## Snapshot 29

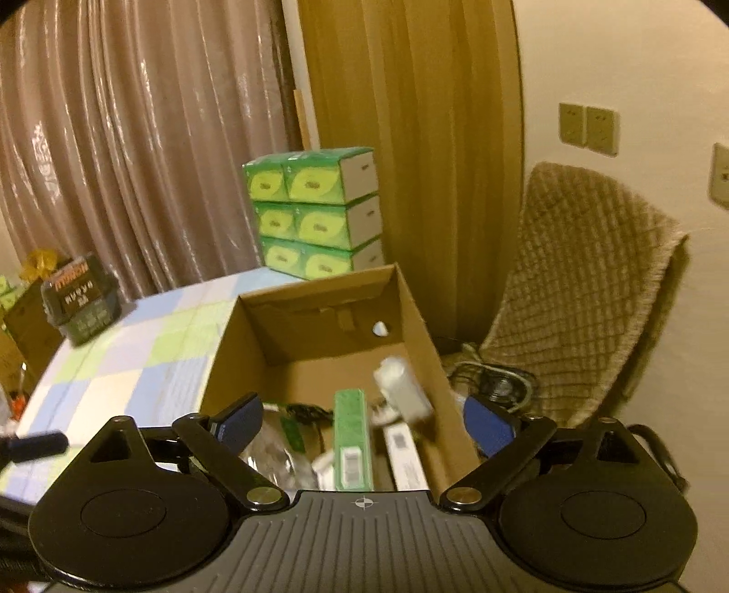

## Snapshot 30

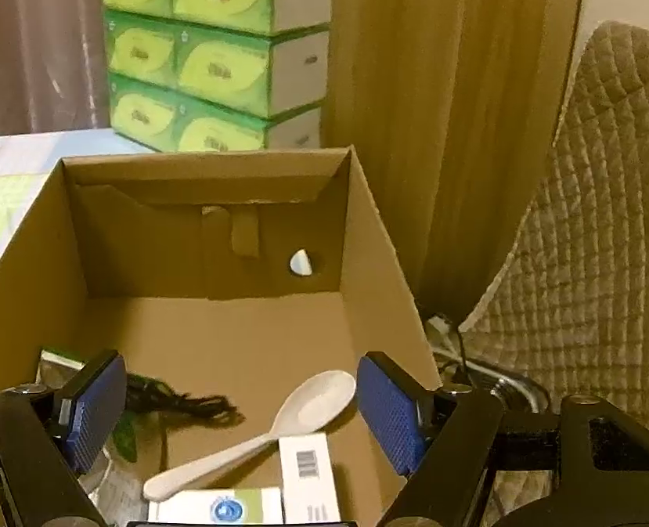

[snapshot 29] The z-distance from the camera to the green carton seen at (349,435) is 29 centimetres.
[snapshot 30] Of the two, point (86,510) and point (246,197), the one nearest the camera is point (86,510).
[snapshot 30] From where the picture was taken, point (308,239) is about 44 centimetres away.
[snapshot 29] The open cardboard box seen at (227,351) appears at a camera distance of 36 centimetres.
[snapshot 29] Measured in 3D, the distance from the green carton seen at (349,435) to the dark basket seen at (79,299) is 70 centimetres.
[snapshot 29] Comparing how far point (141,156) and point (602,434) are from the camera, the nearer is point (602,434).
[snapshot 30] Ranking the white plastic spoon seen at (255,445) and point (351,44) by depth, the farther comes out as point (351,44).
